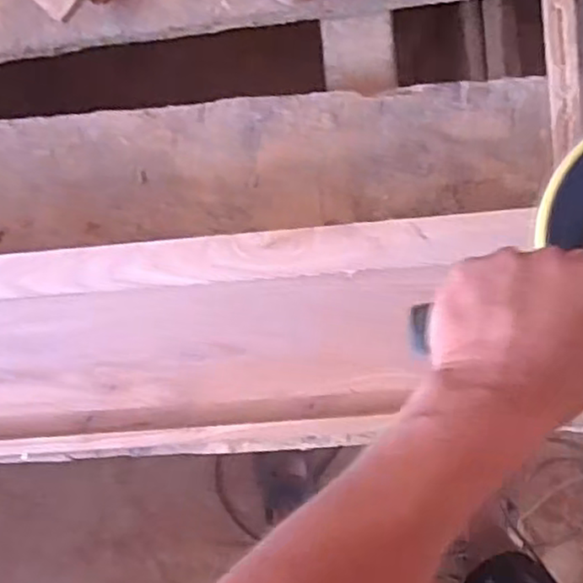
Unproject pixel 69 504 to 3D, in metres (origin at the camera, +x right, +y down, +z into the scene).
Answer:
(-0.467, 0.464, 1.532)

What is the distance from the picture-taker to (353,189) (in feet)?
1.910

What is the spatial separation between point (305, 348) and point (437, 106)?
0.232 m

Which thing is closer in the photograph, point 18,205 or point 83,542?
point 18,205

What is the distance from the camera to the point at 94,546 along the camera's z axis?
5.084 ft

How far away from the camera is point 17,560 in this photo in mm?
1640

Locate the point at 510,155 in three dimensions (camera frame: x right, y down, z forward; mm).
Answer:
(187, -115, 555)

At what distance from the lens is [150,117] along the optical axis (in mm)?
618

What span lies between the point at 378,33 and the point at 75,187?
30.3 centimetres

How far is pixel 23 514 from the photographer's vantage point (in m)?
1.588

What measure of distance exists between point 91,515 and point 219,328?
1.179 metres

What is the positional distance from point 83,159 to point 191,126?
4.10 inches

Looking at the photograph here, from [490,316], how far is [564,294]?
0.128 ft

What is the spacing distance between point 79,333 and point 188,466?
920 millimetres

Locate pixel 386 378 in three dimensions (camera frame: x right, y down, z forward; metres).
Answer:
(0.072, 0.064, 0.488)

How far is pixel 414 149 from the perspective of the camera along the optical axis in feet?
1.852

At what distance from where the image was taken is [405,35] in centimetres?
100.6

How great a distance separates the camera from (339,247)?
483 millimetres

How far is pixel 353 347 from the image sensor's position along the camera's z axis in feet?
1.614
